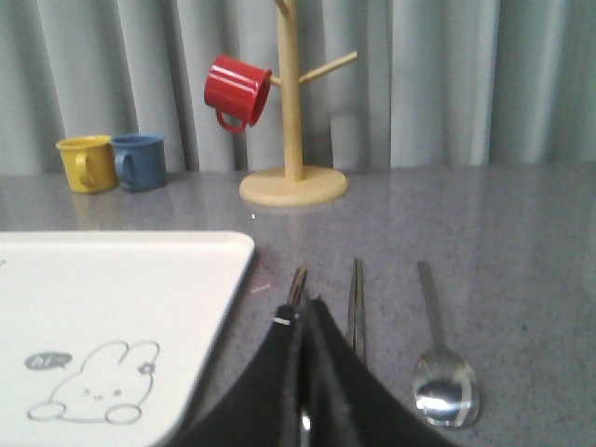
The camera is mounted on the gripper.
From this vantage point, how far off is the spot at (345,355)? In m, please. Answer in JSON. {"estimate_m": 0.086}
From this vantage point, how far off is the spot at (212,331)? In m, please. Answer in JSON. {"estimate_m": 0.306}
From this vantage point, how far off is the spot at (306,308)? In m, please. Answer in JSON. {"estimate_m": 0.108}
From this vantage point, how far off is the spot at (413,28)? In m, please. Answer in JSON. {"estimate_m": 0.628}
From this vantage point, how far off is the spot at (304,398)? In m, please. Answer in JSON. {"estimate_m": 0.091}
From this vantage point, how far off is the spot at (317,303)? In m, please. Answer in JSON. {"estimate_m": 0.114}
